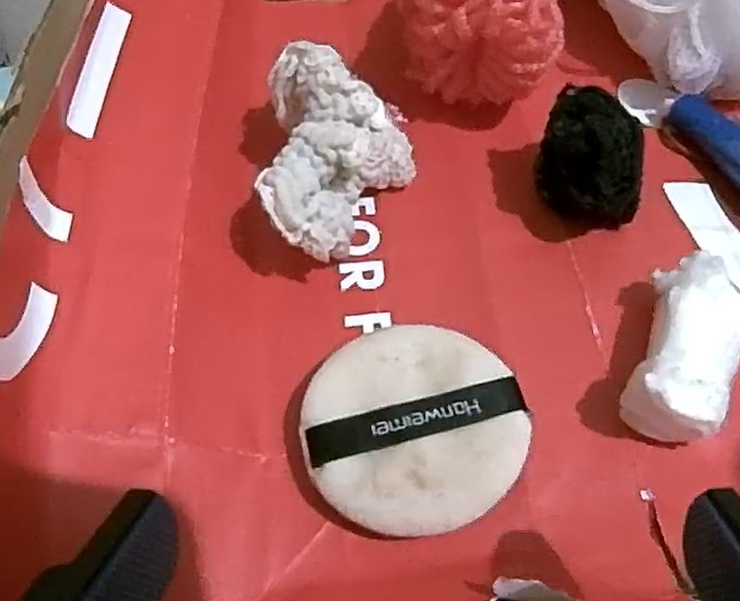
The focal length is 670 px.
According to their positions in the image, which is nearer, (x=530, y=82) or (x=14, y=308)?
(x=14, y=308)

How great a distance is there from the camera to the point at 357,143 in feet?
0.580

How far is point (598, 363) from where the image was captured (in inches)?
6.78

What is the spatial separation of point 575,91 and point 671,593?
0.136 m

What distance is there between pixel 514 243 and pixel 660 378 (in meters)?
0.066

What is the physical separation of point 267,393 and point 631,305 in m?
0.104

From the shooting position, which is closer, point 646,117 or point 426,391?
point 426,391

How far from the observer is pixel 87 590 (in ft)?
0.262

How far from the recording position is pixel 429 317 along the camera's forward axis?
18.1 cm

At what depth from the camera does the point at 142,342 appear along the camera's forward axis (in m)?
0.156

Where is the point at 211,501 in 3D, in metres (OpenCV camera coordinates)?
(-0.037, 0.046, 0.147)

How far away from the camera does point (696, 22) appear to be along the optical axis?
0.199m

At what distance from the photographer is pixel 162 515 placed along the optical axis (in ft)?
0.342

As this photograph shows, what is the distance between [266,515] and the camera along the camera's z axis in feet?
0.494

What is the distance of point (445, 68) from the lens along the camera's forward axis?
202 millimetres

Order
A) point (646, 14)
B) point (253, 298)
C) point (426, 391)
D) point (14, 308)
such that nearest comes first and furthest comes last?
point (14, 308), point (426, 391), point (253, 298), point (646, 14)

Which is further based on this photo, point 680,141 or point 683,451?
point 680,141

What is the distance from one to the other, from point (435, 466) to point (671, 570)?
0.063 meters

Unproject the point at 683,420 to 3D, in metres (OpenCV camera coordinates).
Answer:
(0.073, 0.028, 0.143)

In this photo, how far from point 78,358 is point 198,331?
33mm

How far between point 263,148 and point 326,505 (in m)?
0.117

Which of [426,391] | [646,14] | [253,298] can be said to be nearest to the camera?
[426,391]

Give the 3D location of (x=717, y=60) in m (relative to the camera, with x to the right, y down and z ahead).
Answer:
(0.122, -0.087, 0.206)
